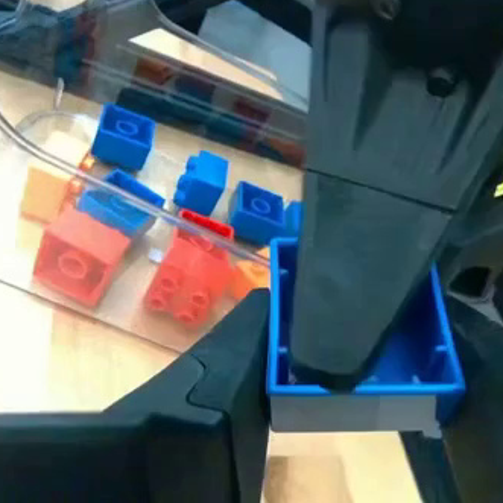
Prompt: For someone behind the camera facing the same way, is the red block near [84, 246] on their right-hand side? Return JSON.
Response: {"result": "no"}

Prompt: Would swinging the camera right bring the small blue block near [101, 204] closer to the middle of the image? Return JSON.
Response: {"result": "no"}

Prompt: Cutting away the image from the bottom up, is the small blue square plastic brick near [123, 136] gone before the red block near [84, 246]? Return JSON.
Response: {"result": "no"}

